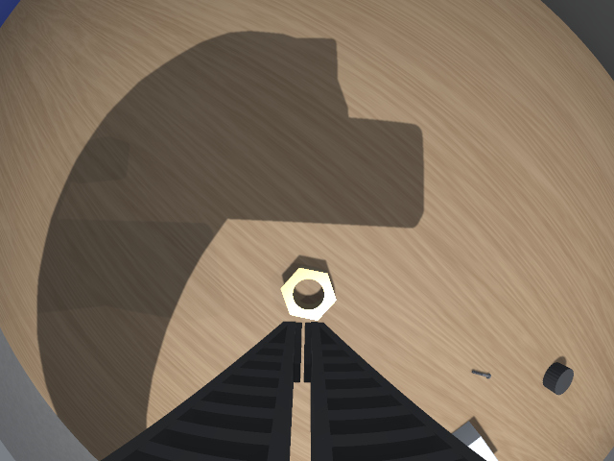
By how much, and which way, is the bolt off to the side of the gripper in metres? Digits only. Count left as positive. -0.175
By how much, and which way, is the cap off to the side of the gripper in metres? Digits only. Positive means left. -0.281
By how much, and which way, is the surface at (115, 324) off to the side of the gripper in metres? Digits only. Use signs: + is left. 0.205
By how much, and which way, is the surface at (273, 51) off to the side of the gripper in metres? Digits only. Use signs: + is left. 0.032
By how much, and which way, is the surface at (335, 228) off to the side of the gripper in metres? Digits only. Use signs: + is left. -0.025
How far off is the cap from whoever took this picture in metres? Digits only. 0.195
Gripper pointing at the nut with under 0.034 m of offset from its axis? no
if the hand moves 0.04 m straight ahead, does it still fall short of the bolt yes
